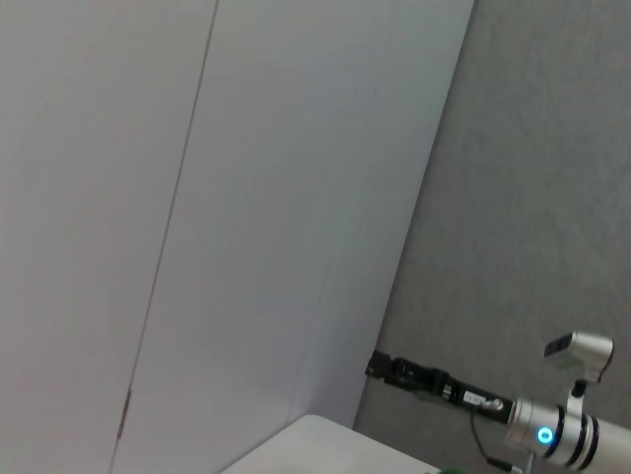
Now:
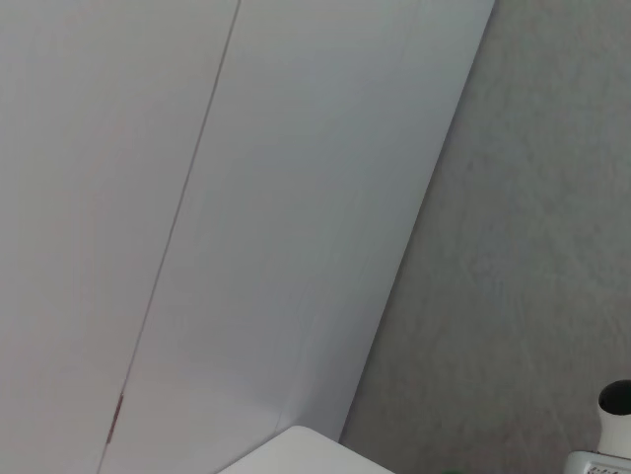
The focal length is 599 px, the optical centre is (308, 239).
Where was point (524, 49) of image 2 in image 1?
[511, 26]
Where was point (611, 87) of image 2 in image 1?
[601, 57]
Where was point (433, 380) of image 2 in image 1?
[443, 363]
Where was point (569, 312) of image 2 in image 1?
[574, 285]
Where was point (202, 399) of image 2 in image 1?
[211, 392]
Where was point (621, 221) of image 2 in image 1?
[620, 190]
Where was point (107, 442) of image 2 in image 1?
[118, 437]
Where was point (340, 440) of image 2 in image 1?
[355, 429]
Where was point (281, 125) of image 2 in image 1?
[270, 115]
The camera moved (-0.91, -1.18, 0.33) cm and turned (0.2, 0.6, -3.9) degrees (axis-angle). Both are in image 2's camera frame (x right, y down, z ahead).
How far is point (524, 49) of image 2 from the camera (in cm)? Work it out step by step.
Same point in image 1: (511, 26)
Lens distortion: small
Corrected for the turn = (511, 26) rotated by (-0.2, -0.6, 3.9) degrees = (518, 43)
Parallax in x = 518 - 524 = -6 px, too small to triangulate
Depth ≈ 110.1 cm
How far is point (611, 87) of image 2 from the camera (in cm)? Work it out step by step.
Same point in image 1: (601, 57)
Lens distortion: small
Corrected for the turn = (601, 57) rotated by (-0.2, -0.6, 3.9) degrees = (605, 80)
Parallax in y = 80 - 87 = -7 px, too small to triangulate
Depth ≈ 104.6 cm
